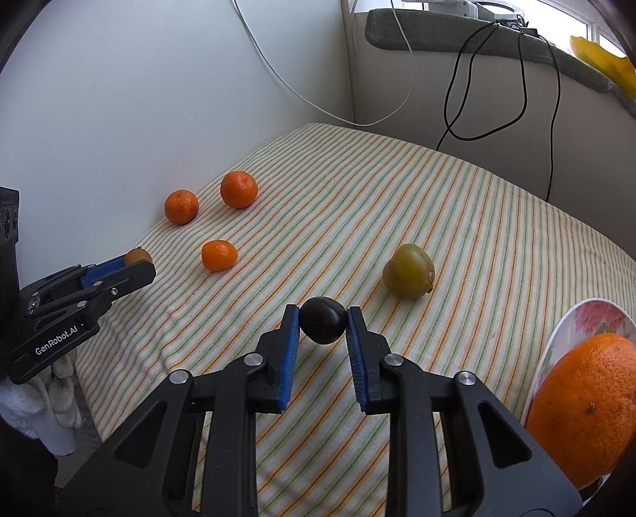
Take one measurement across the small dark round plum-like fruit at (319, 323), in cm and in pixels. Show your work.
True size ≈ 2.3 cm
Edges: (310, 338), (335, 300)
Apparent size = √((335 - 310)² + (338 - 300)²) = 45 px
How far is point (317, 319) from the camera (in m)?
0.113
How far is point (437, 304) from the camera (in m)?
0.143
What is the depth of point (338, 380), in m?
0.121
